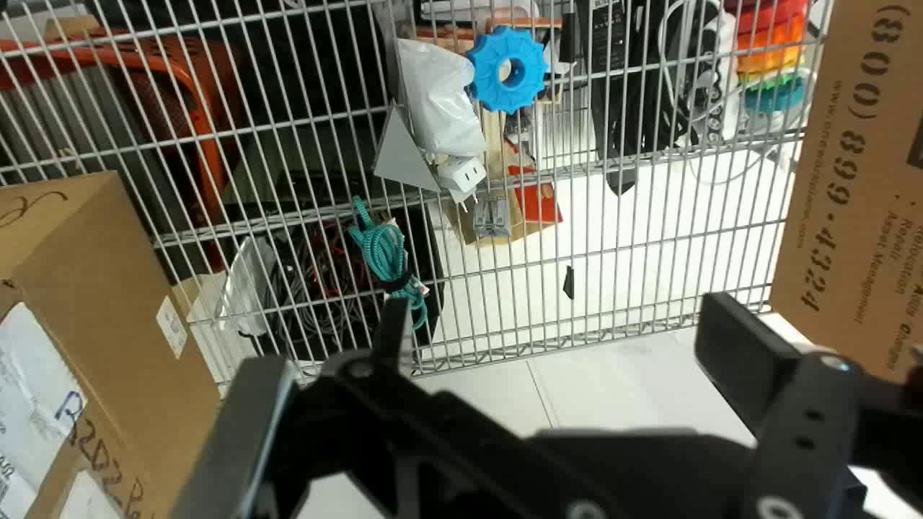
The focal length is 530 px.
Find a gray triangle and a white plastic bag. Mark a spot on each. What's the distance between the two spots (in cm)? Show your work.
Gray triangle: pixel (402, 166), depth ~ 55.1 cm
White plastic bag: pixel (437, 71), depth ~ 49.7 cm
Gap in the image plane ~ 9.0 cm
Depth gap = 55.1 - 49.7 = 5.4 cm
Straight-line distance = sqrt(gap in the image plane**2 + depth gap**2) = sqrt(9.0**2 + 5.4**2) = 10.5 cm
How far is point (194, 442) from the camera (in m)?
0.625
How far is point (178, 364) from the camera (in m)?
0.613
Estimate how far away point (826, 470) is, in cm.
7.7
